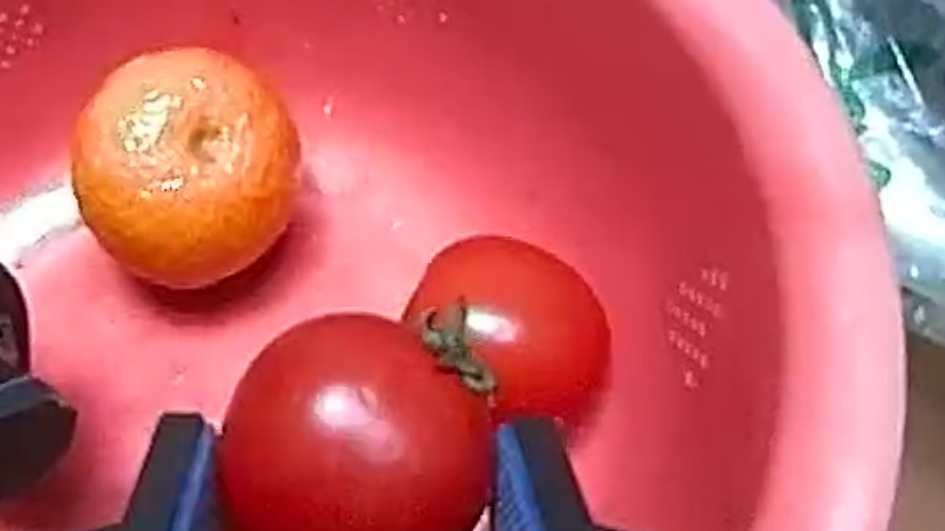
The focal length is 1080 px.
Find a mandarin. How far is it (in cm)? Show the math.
Pixel: (186, 167)
Opposite edges: (148, 53), (224, 282)
Apparent size = sqrt((224 - 148)^2 + (282 - 53)^2) = 241 px
True size: about 4.0 cm
Distance from the camera = focal length * true size / apparent size = 1080 * 4.0 / 241 = 17.9 cm
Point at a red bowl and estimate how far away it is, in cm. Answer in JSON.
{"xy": [700, 83], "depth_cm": 14.0}
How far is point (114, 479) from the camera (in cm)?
17.3
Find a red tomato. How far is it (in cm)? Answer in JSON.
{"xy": [353, 460], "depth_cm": 10.6}
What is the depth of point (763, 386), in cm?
11.9
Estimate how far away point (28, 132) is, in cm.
20.2
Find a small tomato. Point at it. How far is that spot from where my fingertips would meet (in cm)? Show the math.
Where the fingertips would meet: at (360, 473), depth: about 12.9 cm
Small tomato: at (533, 319), depth: about 15.1 cm
Ahead = object depth - fingertip depth = 15.1 - 12.9 = 2.2 cm
Right of the fingertips: about 2.5 cm
Down from the fingertips: about -1.6 cm
Distance = sqrt(ahead^2 + right^2 + down^2) = sqrt(2.2^2 + 2.5^2 + (-1.6)^2) = 3.7 cm
